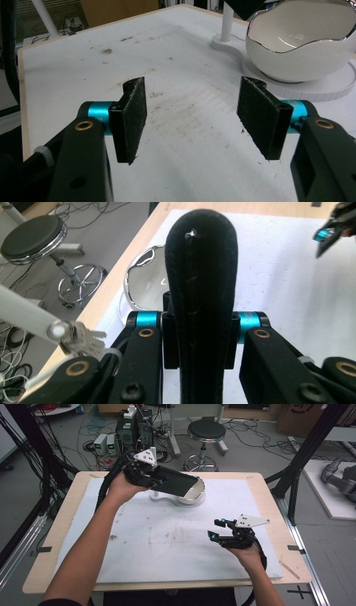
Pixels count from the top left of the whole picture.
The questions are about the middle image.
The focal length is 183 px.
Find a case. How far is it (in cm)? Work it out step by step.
Location: (201, 273)
Endpoints: (172, 306), (232, 306)
Apparent span = 232 - 172 = 60 px
True span ~ 2.4 cm
Distance = focal length * true span / apparent span = 183 * 2.4 / 60 = 7.3 cm
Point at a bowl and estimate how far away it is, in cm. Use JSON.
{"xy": [144, 281], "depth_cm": 29.9}
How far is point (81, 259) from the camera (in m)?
1.561
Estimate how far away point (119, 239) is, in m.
1.600
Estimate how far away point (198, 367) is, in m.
0.081
